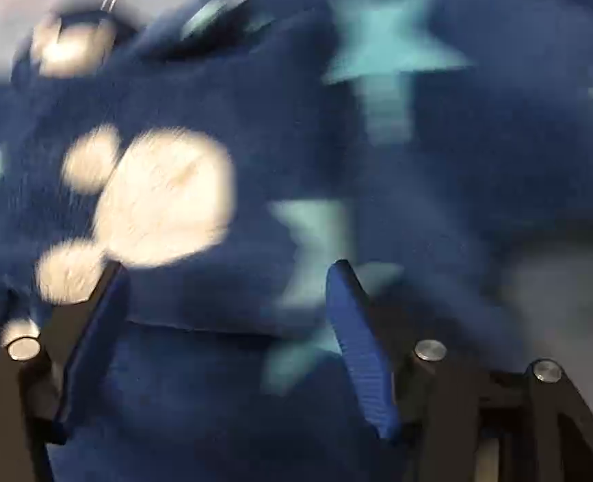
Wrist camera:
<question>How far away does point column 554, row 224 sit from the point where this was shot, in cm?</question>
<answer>about 10.5 centimeters</answer>
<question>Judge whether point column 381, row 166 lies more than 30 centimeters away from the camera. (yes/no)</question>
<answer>no</answer>
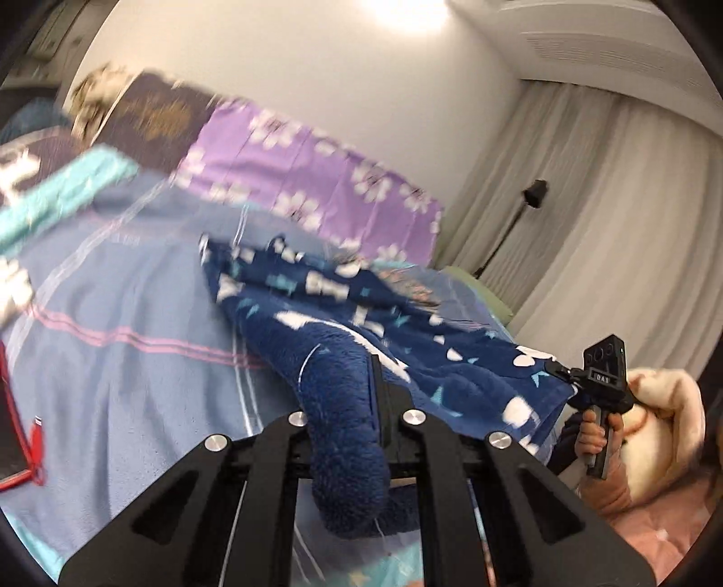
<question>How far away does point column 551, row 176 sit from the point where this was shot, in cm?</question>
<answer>about 133.4 centimeters</answer>
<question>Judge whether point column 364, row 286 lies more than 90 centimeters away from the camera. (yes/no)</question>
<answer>no</answer>
